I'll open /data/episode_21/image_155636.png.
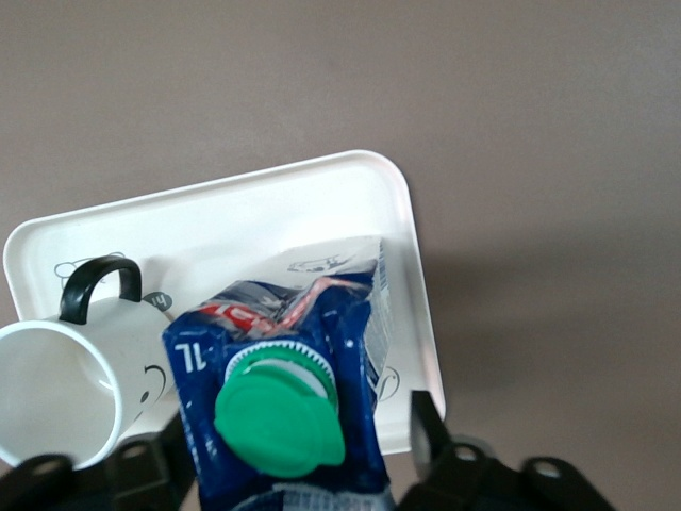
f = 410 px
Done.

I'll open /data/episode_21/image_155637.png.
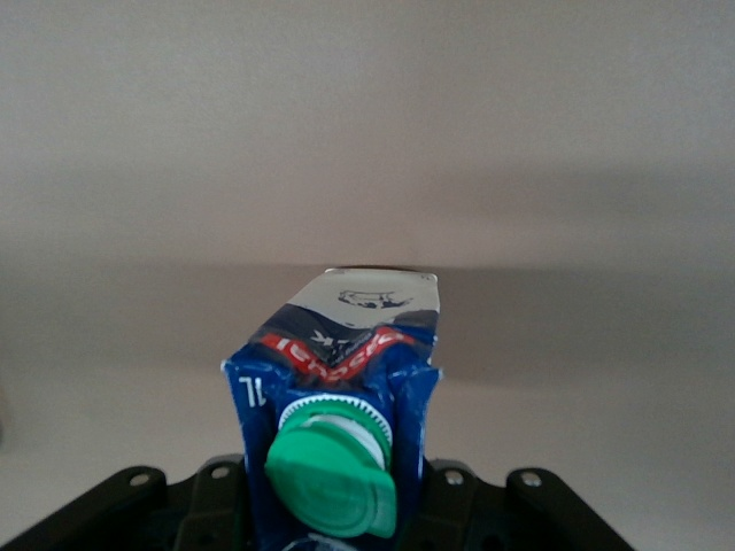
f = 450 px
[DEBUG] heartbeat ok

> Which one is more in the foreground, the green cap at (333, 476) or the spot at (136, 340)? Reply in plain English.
Pretty sure it's the green cap at (333, 476).
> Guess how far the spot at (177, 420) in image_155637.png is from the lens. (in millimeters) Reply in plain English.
Looks like 362 mm.
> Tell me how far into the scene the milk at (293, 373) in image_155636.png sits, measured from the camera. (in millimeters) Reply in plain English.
The milk at (293, 373) in image_155636.png sits about 97 mm away.
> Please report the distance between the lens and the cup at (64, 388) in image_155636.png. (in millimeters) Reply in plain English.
It's 288 mm away.
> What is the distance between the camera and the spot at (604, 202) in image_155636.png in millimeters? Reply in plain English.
I'd estimate 275 mm.
